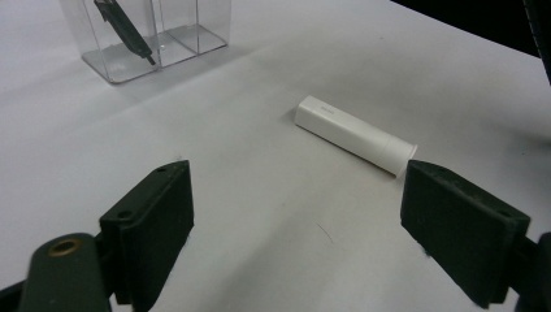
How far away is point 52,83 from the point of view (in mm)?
216

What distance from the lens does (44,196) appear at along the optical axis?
15.4 cm

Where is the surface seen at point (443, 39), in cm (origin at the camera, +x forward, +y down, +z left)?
(40.8, -17.0, -24.5)

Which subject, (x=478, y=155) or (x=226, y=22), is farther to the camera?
(x=226, y=22)

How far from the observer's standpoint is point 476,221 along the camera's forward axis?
0.228 feet

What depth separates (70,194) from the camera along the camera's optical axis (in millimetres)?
158

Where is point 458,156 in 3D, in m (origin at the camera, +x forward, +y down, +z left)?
(0.235, 0.000, -0.153)

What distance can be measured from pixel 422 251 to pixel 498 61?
358mm

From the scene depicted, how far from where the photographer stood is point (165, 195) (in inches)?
3.00

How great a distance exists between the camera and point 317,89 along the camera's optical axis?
27.0 cm

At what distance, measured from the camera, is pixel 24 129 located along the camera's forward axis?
0.599 ft

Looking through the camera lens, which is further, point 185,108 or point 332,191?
point 185,108

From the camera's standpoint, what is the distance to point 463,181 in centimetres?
8.0

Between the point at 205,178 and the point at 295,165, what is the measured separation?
0.204 ft

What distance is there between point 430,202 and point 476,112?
264mm

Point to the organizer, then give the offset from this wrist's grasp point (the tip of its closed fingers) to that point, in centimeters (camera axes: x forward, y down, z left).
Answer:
(148, 34), offset (10.4, -10.2, 10.8)

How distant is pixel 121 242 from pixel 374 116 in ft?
0.773

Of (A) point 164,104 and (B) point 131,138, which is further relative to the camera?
(A) point 164,104

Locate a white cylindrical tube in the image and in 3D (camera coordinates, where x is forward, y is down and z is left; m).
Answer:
[354, 134], at (0.202, -0.016, -0.056)
